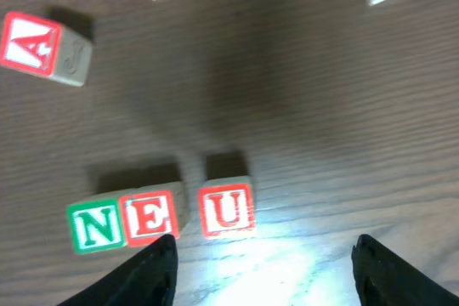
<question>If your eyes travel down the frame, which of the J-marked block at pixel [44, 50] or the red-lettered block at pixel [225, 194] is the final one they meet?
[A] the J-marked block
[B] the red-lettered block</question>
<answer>B</answer>
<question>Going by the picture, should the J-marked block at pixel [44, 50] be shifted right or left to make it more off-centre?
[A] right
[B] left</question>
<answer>B</answer>
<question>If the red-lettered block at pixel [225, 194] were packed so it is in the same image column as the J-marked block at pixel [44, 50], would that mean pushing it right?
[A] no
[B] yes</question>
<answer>A</answer>
